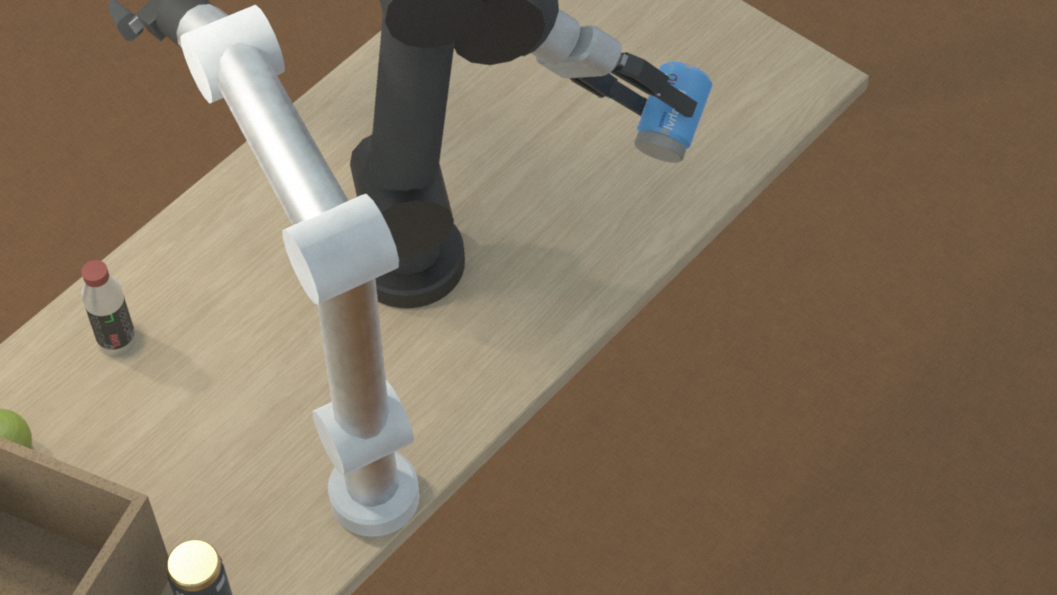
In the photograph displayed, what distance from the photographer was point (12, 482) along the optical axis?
2.32 metres

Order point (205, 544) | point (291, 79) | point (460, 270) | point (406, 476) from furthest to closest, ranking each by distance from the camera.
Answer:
point (291, 79), point (460, 270), point (406, 476), point (205, 544)

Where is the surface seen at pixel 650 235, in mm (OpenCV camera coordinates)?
(152, -77, 2617)

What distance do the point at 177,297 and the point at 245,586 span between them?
0.41 metres

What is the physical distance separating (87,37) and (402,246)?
1.81 metres

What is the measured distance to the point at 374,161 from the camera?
7.907 feet

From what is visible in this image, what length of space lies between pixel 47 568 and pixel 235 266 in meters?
0.46

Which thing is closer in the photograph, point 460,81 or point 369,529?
point 369,529

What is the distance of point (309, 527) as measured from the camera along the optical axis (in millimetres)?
2388

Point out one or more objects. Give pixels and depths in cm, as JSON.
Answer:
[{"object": "bottle", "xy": [107, 310], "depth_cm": 245.6}]

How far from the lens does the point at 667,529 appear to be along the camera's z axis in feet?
11.20

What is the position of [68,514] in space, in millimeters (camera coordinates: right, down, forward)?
(-510, 240, 2326)

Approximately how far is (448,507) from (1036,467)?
3.193 ft

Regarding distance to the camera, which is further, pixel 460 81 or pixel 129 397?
pixel 460 81

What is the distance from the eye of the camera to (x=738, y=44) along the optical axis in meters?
2.80

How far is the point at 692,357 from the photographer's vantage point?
3607 millimetres

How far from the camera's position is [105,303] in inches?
96.33

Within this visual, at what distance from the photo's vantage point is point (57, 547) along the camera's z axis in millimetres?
2377
